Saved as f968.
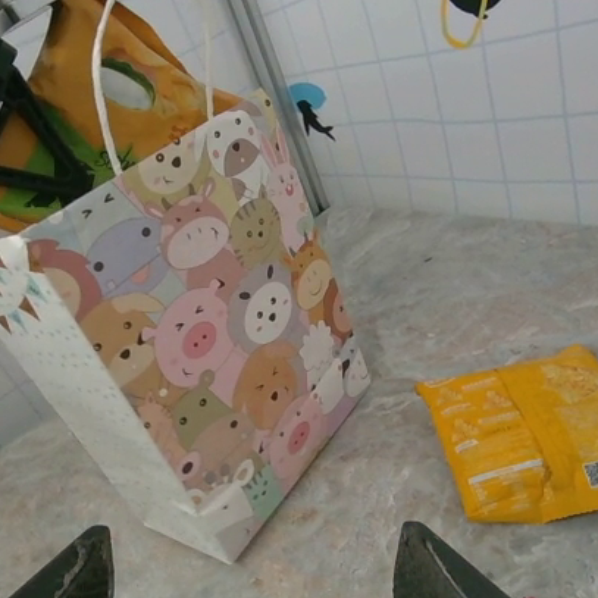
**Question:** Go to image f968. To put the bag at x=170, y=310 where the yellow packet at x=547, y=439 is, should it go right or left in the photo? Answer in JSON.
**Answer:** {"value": "right"}

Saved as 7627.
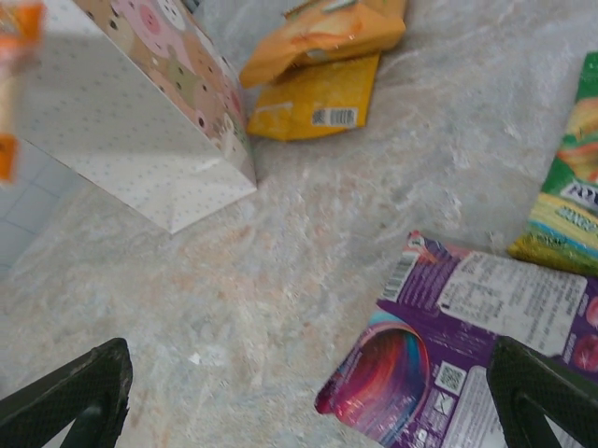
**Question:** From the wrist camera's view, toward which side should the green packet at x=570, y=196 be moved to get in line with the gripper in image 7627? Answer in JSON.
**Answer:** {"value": "left"}

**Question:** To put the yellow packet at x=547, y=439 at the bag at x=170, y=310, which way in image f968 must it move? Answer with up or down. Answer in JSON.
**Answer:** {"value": "up"}

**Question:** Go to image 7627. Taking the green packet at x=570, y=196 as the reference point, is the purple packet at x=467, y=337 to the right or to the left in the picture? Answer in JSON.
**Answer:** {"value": "left"}

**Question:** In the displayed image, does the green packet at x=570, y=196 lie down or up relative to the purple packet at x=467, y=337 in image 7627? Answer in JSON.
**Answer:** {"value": "up"}

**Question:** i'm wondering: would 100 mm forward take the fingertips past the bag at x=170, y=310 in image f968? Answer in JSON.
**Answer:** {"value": false}

